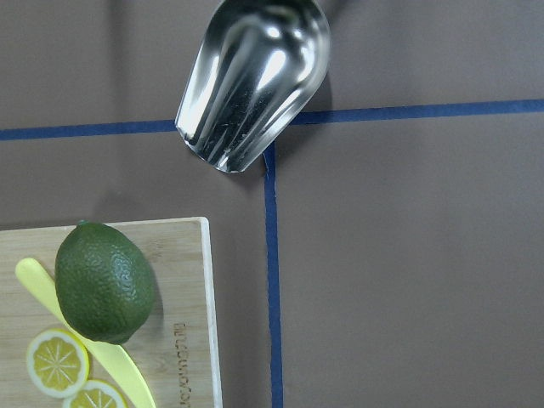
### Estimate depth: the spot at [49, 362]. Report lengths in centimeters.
Around 33.3 centimeters

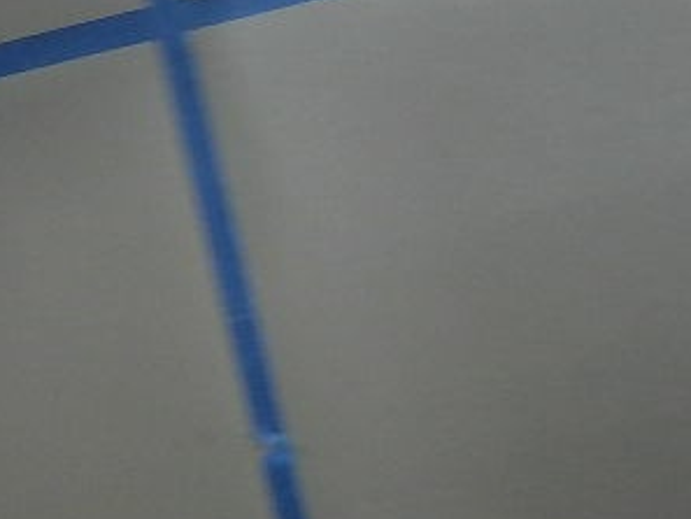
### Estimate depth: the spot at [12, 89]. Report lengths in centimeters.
Around 32.2 centimeters

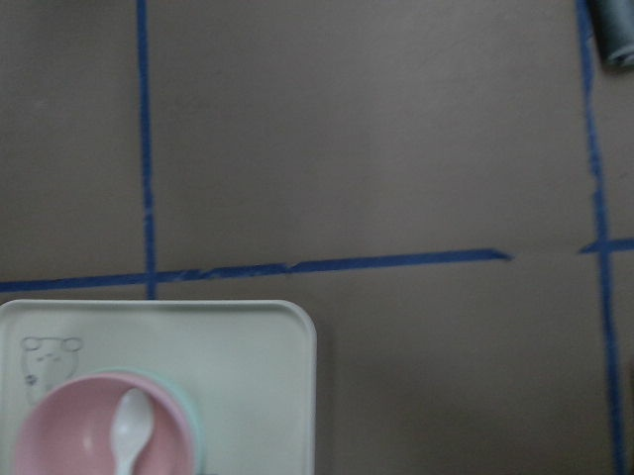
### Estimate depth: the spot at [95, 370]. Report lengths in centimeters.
Around 42.5 centimeters

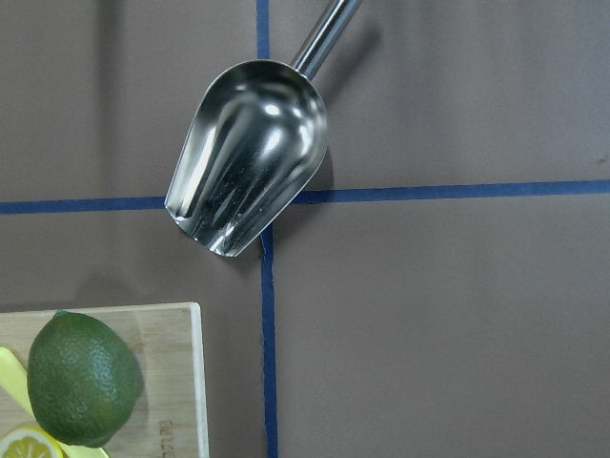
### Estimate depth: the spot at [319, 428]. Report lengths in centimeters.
Around 34.3 centimeters

